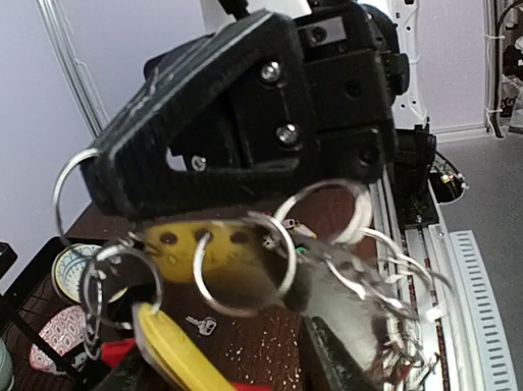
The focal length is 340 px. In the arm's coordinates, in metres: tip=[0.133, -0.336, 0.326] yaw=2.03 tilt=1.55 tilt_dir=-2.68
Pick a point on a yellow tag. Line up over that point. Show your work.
Yellow tag: pixel (170, 345)
Going straight down, the gripper lands at: (237, 331)
Error right in the picture ~ -0.012 m
Error up in the picture ~ -0.014 m
Picture right, in the arm's axes = (cos(yaw), sin(yaw)) = (cos(2.03), sin(2.03)) = (-0.443, 0.896)
Picture up, in the arm's axes = (-sin(yaw), cos(yaw)) = (-0.896, -0.443)
Move = error right * picture right + error up * picture up = -0.012 * (-0.443, 0.896) + (-0.014) * (-0.896, -0.443) = (0.018, -0.005) m
Goal = tip + move = (0.133, -0.336) + (0.018, -0.005) = (0.151, -0.341) m
Length of the move = sqrt(0.018**2 + (-0.005)**2) = 0.019 m
Already lined up (within 0.02 m)? 0.019 < 0.02, so yes
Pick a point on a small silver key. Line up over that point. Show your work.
Small silver key: pixel (207, 325)
Going straight down, the gripper lands at: (237, 331)
Error right in the picture ~ -0.134 m
Error up in the picture ~ 0.234 m
Picture right, in the arm's axes = (cos(yaw), sin(yaw)) = (cos(2.03), sin(2.03)) = (-0.443, 0.896)
Picture up, in the arm's axes = (-sin(yaw), cos(yaw)) = (-0.896, -0.443)
Move = error right * picture right + error up * picture up = -0.134 * (-0.443, 0.896) + 0.234 * (-0.896, -0.443) = (-0.150, -0.224) m
Goal = tip + move = (0.133, -0.336) + (-0.150, -0.224) = (-0.017, -0.560) m
Length of the move = sqrt((-0.150)**2 + (-0.224)**2) = 0.270 m
Already lined up (within 0.02 m)? 0.270 >= 0.02, so no
